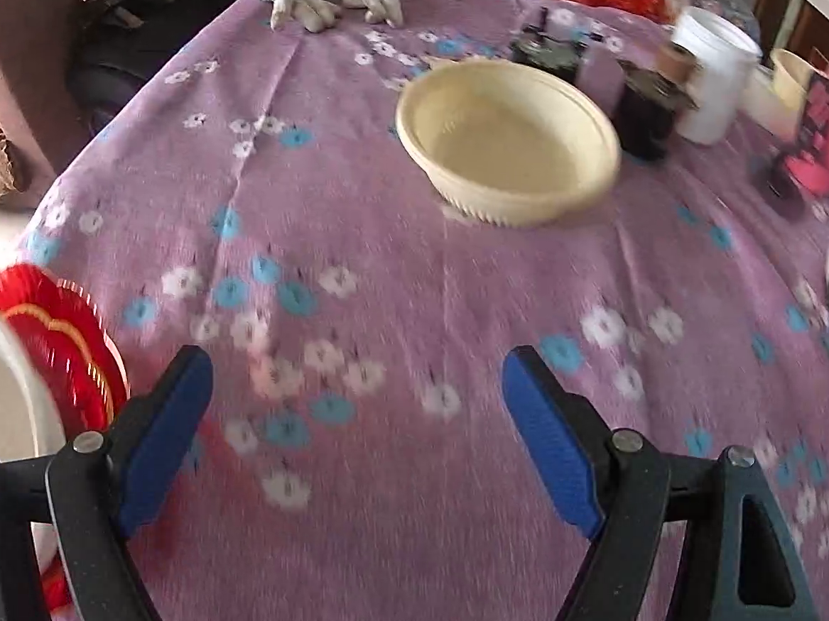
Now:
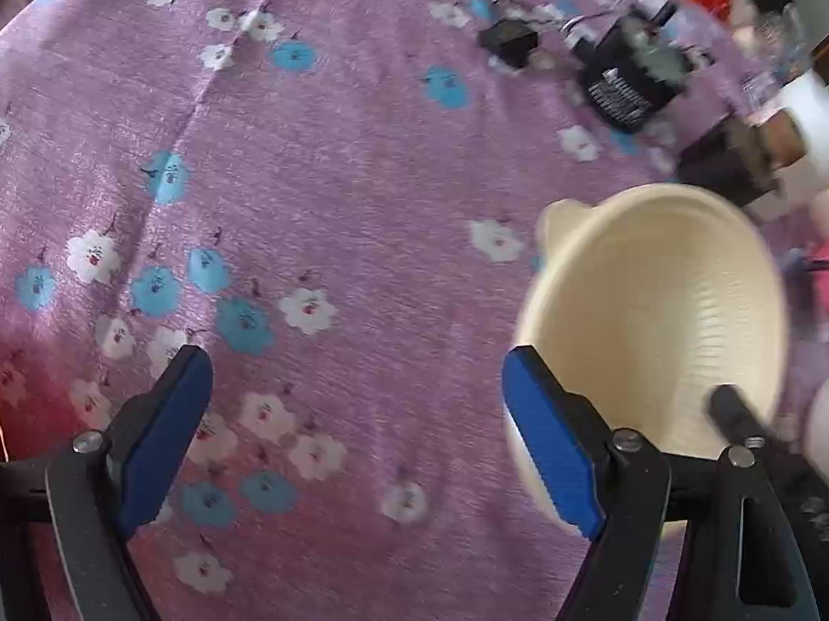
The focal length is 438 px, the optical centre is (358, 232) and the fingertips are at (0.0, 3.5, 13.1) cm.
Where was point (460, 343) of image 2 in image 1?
[453, 278]
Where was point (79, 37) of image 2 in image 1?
[141, 154]
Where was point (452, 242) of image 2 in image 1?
[430, 218]
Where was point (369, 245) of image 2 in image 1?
[371, 232]
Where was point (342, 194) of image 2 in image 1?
[346, 207]
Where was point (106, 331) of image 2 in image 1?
[198, 324]
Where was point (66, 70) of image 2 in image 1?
[137, 175]
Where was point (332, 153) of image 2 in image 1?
[334, 185]
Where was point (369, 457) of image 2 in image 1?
[404, 369]
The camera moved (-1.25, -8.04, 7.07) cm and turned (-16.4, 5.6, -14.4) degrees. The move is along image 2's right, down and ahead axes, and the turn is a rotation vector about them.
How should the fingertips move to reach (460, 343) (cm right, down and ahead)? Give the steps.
Same point in image 1: (453, 278)
Lens distortion: small
Without the rotation = (453, 278) rotated by (16.4, -5.6, 14.4) degrees = (411, 170)
Disparity in y = 170 − 343 = -173 px
Pixels from centre = 170 − 232 = -62 px
Depth = (focal length × move down − pixels from centre × move ahead) ÷ disparity = (438 × (-8.04) − (-62) × 7.07) ÷ (-173) = (-3521.52 − (-438.34)) ÷ (-173) = -3083.18 ÷ (-173) = 17.8 cm
Right of the camera ≈ 4.3 cm
Down from the camera ≈ 4.7 cm
From the fingertips = (right, down, depth) − fingertips = (4.3, 4.7, 17.8) − (0.0, 3.5, 13.1) = (4.3, 1.2, 4.7) cm
Between the fingers? no
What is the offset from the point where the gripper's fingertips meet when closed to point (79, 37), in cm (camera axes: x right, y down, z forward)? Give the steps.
Same point in image 1: (141, 154)
Lens distortion: too large to triangulate
Estimated depth ≈ 19.7 cm
Right of the camera ≈ -16.1 cm
Down from the camera ≈ -11.3 cm
From the fingertips = (right, down, depth) − fingertips = (-16.1, -11.3, 19.7) − (0.0, 3.5, 13.1) = (-16.1, -14.8, 6.6) cm
Between the fingers? no
